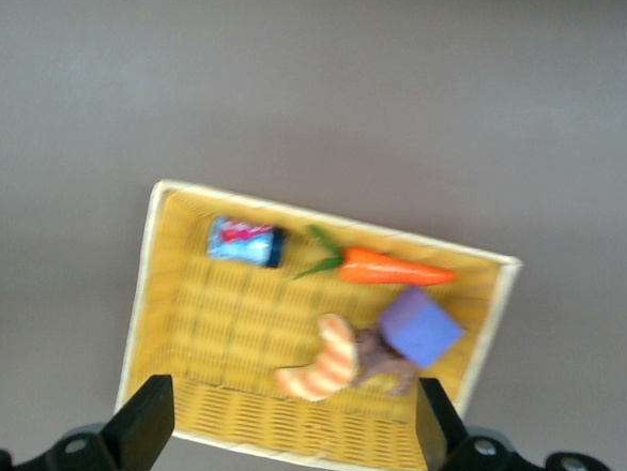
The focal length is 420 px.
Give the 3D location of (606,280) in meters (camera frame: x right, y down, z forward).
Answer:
(0.375, 0.058, 0.514)

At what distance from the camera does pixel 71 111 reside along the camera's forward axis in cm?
46.5

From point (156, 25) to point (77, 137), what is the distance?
153mm

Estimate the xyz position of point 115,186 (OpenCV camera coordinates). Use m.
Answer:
(-0.228, -0.056, 0.481)

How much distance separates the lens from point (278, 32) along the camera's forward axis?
452 millimetres

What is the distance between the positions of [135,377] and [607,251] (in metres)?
0.588

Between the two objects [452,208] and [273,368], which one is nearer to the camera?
[452,208]

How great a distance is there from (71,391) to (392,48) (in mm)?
570

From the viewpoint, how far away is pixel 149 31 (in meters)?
0.450

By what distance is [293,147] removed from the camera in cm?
47.6

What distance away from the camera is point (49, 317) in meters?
0.510

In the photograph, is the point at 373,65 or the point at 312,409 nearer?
the point at 373,65

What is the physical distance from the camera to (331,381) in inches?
19.43

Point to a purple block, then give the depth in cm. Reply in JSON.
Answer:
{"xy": [421, 330], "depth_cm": 45.1}

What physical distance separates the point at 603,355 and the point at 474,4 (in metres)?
0.473

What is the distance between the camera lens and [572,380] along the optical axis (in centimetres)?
54.0

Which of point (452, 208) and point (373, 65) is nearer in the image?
point (373, 65)

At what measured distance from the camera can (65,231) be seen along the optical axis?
490mm
